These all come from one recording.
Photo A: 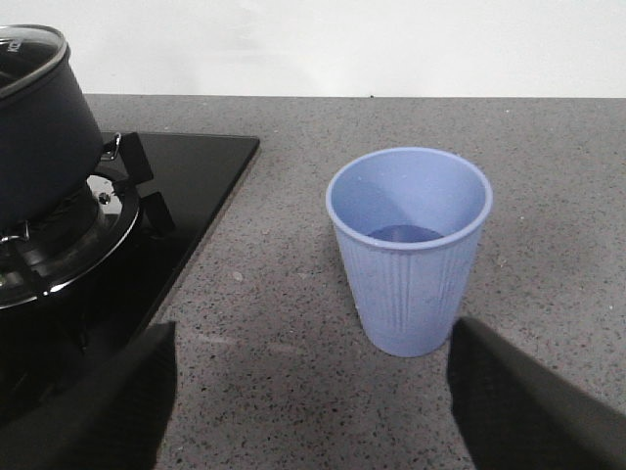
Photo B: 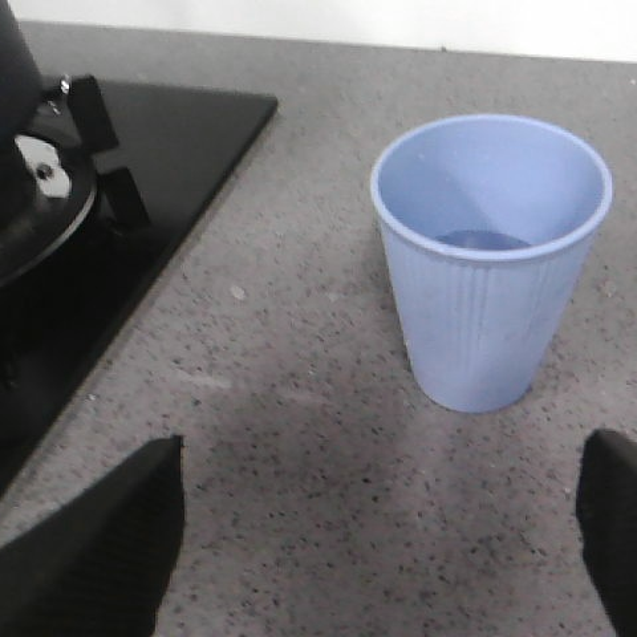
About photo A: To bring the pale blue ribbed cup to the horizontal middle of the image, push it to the left.
